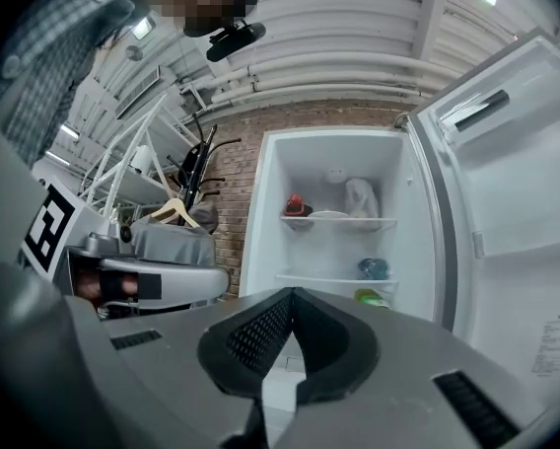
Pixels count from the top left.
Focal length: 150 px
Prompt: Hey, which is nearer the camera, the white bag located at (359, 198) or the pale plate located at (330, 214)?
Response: The pale plate, by the look of it.

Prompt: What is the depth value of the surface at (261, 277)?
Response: That's 38.2 centimetres.

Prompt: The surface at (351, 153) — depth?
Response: 43.6 centimetres or so.

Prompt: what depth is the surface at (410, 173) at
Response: Depth: 31.4 centimetres.

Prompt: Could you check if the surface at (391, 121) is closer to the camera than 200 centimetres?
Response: yes

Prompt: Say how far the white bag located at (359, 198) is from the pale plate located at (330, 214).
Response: Straight line: 19.3 centimetres.

